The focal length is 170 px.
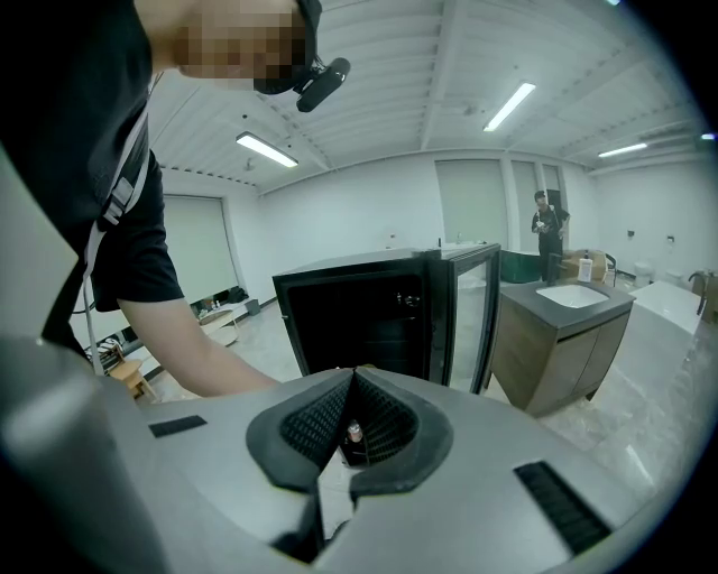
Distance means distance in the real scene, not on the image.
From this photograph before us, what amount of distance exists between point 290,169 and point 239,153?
1273mm

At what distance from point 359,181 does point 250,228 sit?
2672mm

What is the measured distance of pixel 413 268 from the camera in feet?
1.066

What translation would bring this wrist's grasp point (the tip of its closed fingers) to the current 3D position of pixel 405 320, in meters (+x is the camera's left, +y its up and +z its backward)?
(-0.127, -0.039, -0.316)

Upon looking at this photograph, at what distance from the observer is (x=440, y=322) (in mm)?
303

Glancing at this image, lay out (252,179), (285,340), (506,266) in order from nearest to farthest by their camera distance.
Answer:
1. (285,340)
2. (506,266)
3. (252,179)

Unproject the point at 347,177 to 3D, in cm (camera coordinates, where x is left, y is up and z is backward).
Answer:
(24.2, 221.7, -318.5)

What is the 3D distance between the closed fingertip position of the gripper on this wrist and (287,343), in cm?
241.4

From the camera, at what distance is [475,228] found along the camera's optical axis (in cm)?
302.7

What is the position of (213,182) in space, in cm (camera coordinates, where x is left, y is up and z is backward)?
(286.3, 202.0, -243.5)

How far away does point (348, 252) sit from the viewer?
3574 millimetres

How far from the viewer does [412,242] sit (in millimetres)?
3295

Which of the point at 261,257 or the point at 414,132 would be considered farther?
the point at 261,257

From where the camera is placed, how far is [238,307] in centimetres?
309.0

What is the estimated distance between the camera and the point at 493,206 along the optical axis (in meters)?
2.831

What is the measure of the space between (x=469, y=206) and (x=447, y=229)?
0.691m

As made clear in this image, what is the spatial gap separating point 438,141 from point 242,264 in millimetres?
4782

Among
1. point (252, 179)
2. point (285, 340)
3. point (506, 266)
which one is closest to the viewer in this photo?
point (285, 340)

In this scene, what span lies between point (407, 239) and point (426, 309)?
3.224 meters

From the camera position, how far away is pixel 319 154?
260.4 cm

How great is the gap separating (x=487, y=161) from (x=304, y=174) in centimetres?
394.2

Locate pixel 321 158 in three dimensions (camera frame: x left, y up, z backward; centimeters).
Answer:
(70.0, 235.5, -271.7)

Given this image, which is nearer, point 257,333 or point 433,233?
point 257,333

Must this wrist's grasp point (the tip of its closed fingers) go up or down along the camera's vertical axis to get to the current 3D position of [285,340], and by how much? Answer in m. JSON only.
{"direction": "down", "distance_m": 0.754}

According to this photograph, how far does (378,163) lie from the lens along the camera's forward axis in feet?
9.863

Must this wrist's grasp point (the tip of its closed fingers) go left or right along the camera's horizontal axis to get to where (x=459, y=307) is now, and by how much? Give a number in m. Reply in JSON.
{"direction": "right", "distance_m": 0.206}

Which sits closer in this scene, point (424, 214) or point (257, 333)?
point (257, 333)
